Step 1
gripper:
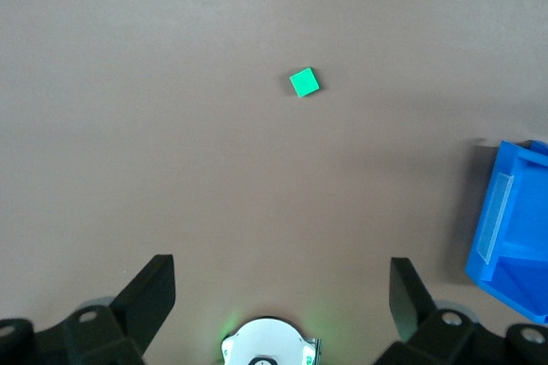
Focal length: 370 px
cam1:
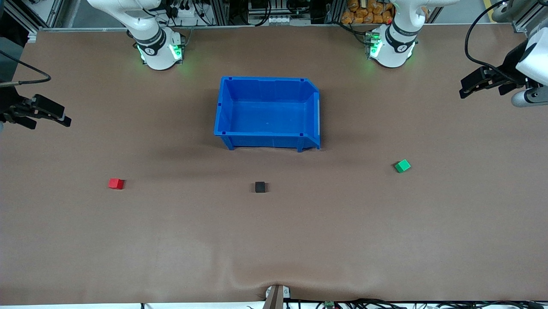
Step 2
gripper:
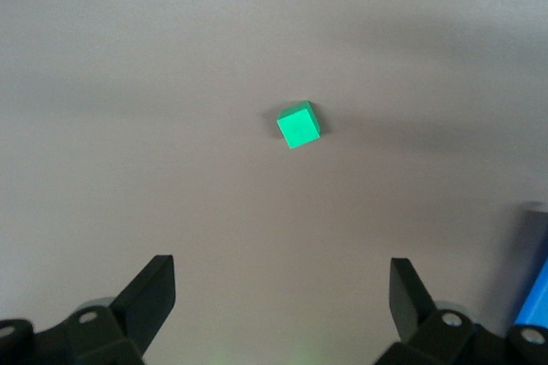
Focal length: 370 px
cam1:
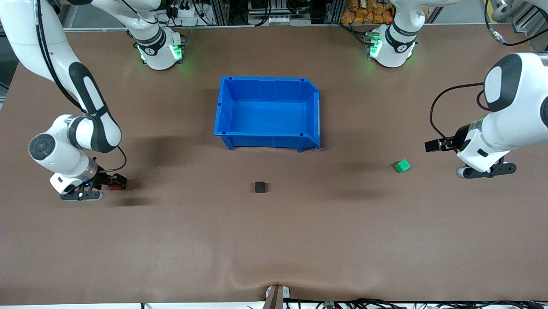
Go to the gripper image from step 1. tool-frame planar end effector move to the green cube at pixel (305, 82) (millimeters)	right by 9 / up by 117
